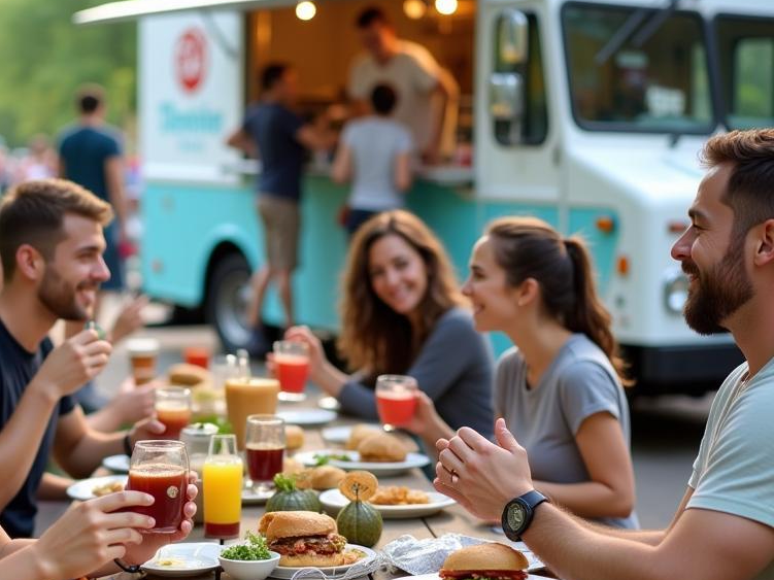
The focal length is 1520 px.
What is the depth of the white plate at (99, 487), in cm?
424.2
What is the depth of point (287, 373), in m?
5.770
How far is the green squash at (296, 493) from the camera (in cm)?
362.9
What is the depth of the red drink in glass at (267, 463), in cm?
417.2
